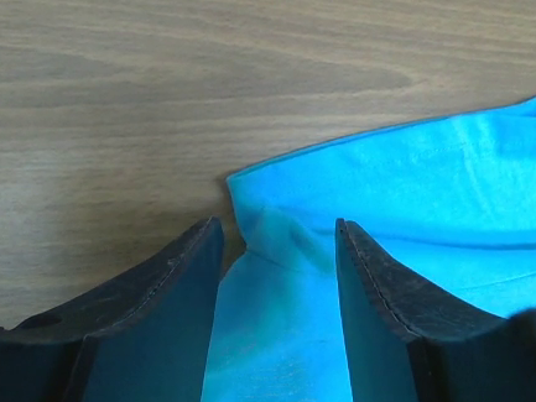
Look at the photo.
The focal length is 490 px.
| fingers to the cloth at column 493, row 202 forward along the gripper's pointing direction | 0.044 m. |
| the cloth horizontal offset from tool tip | Right 0.094 m. |
